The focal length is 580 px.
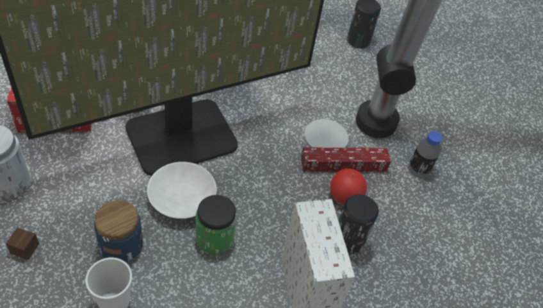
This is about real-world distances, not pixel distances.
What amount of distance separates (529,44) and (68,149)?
4.229 feet

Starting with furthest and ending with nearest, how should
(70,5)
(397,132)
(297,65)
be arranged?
(397,132), (297,65), (70,5)

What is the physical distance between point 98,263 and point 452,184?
0.78 metres

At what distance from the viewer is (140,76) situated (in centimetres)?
111.6

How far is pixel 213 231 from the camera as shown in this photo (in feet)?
3.53

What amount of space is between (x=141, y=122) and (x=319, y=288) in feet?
2.00

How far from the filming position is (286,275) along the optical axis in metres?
1.11

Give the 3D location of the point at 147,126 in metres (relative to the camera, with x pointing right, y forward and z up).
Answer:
(-0.279, 1.312, 0.063)

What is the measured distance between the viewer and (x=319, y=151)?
1286mm

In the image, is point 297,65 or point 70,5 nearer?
point 70,5

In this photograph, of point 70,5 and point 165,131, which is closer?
point 70,5

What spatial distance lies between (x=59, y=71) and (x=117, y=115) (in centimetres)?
17.1

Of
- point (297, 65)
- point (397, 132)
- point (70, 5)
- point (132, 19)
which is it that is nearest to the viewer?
point (70, 5)

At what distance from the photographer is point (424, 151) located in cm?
125.8

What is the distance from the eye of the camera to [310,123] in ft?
4.53

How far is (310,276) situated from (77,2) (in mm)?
576

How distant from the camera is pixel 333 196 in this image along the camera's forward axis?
122.2 cm

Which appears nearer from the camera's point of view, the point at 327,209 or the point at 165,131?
the point at 327,209

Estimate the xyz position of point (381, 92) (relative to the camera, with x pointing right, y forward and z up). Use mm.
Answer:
(245, 1301, 137)

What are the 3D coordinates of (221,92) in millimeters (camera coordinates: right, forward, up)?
(-122, 1418, 149)

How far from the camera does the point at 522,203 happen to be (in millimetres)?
1303

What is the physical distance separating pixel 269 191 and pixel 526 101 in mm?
753

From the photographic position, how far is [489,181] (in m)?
1.33
